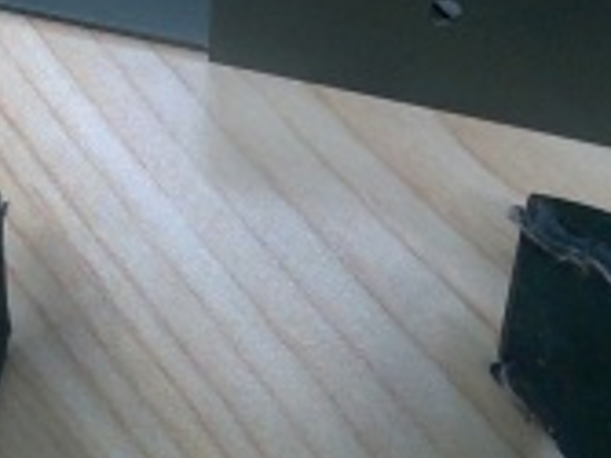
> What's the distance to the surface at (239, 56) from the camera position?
It's 5.0 inches away.
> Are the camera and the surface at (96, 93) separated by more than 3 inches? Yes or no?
Yes.
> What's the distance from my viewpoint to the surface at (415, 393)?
4.2 inches or so.
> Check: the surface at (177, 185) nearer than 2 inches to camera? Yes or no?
No.
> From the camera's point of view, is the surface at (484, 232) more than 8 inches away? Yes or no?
No.
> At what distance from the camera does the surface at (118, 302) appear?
Depth: 4.2 inches.
